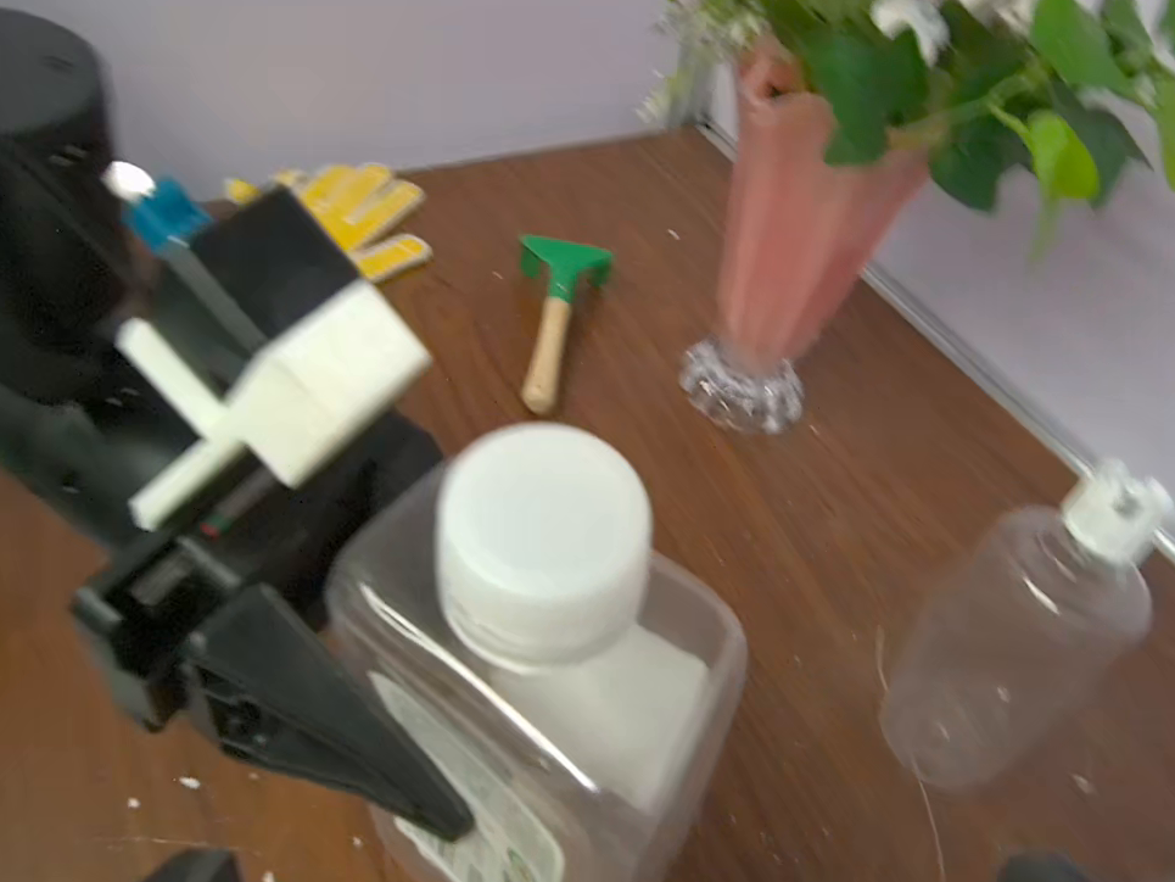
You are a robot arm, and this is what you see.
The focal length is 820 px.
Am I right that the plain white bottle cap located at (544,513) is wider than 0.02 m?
yes
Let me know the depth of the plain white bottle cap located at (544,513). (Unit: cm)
about 14.3 cm
